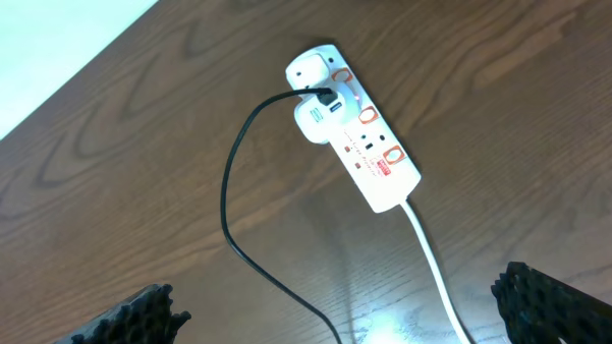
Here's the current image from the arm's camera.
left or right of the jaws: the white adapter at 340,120 right
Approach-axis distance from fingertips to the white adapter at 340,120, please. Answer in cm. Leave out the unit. 27.6
